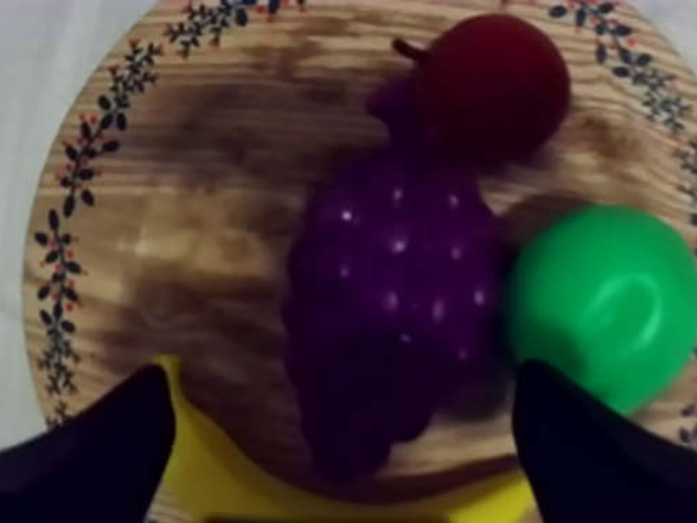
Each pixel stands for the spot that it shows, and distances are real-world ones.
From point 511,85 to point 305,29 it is 8.2 cm.
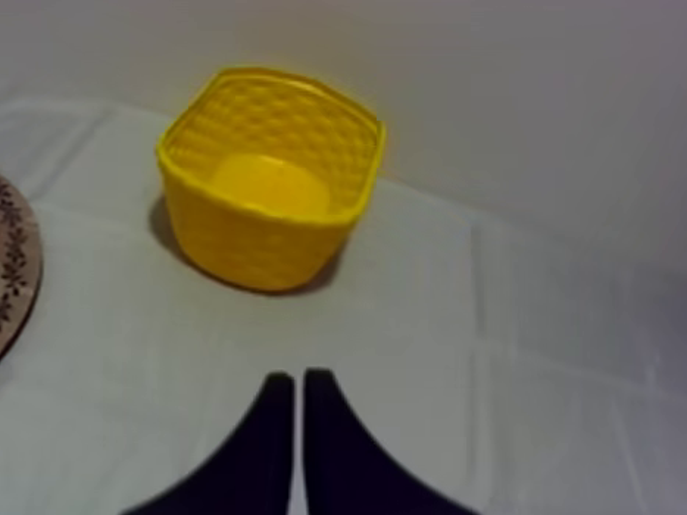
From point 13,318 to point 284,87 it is 35.5 cm.
